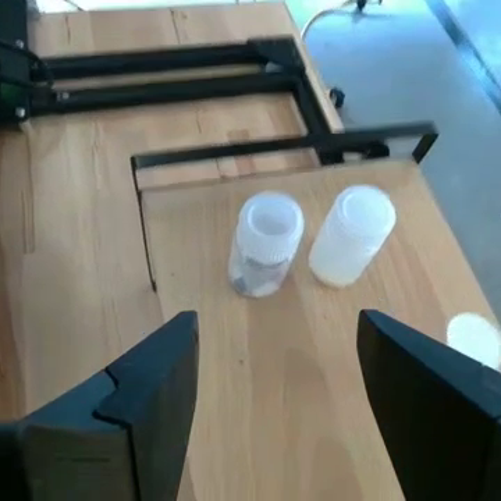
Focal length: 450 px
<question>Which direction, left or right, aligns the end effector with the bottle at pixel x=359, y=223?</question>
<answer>Pretty sure it's right.</answer>
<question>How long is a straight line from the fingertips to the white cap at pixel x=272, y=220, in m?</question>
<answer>Close to 0.117 meters.</answer>
